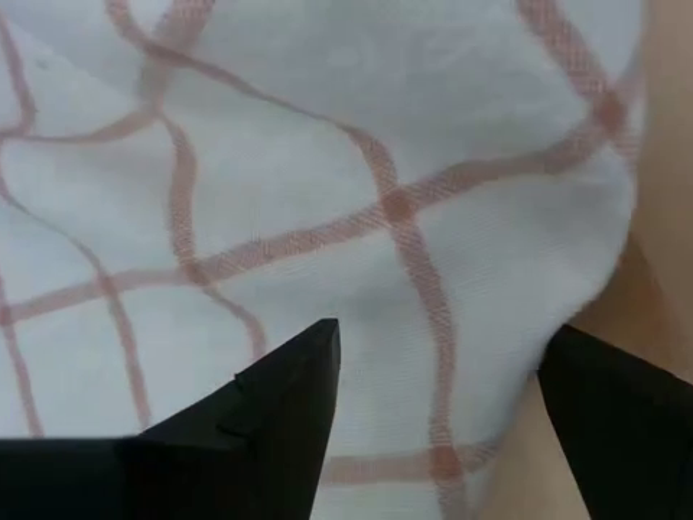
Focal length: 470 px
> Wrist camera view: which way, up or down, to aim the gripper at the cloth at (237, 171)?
up
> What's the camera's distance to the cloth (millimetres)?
139
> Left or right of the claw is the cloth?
left
